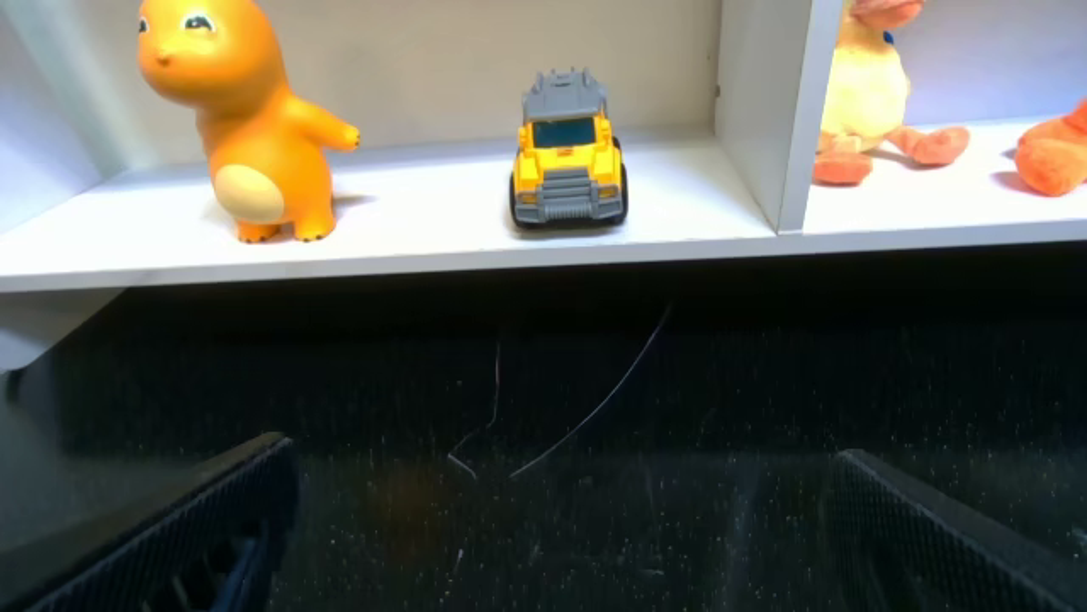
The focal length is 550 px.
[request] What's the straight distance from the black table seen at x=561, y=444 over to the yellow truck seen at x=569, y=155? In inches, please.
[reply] Straight line: 6.0 inches.
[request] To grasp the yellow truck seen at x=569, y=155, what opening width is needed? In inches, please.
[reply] I'd say 2.1 inches.
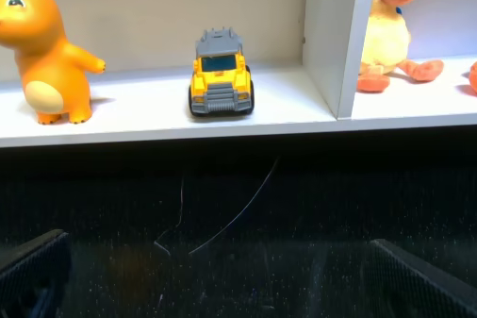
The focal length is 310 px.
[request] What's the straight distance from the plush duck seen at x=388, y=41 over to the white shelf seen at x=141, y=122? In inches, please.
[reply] Straight line: 10.7 inches.
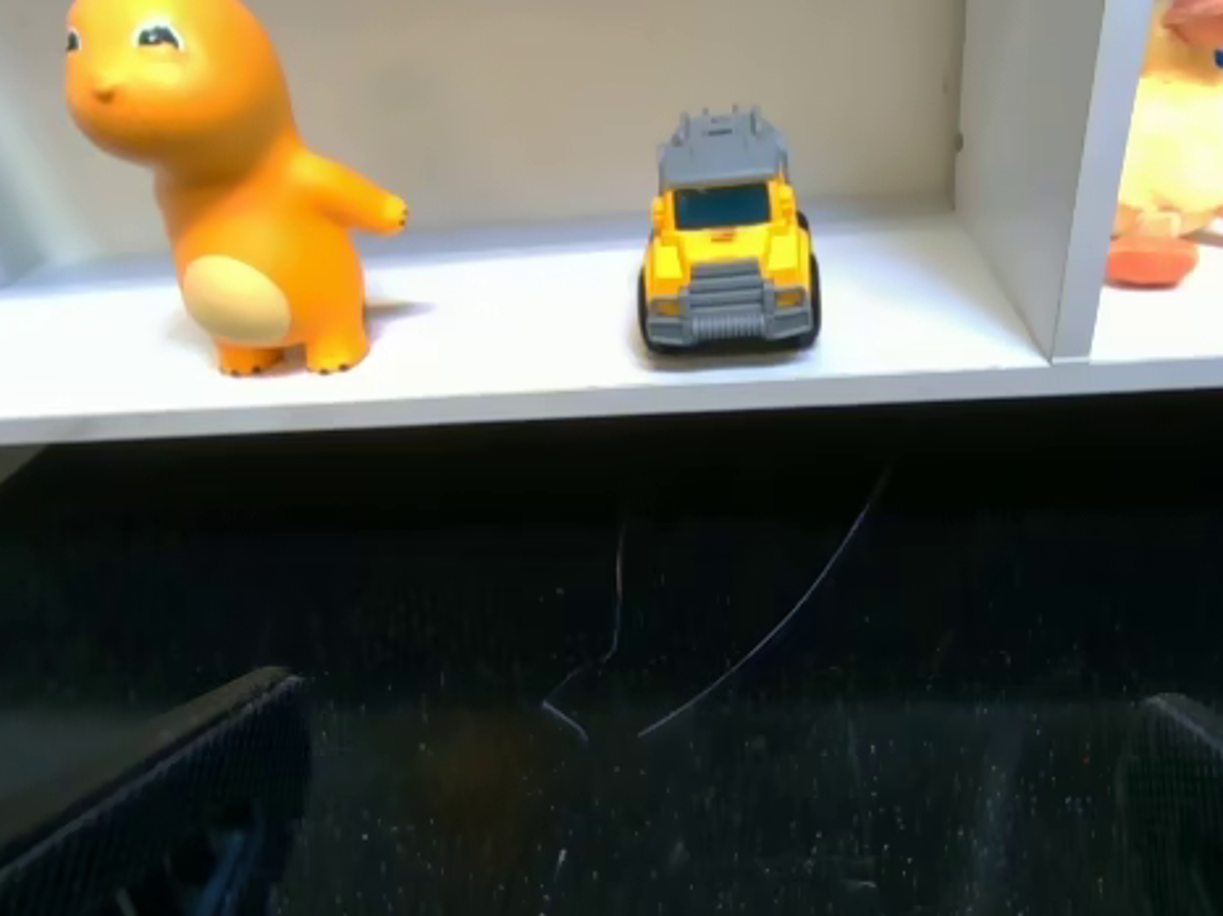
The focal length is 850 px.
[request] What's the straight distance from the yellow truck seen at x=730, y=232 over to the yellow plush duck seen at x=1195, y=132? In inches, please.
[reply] Straight line: 7.3 inches.
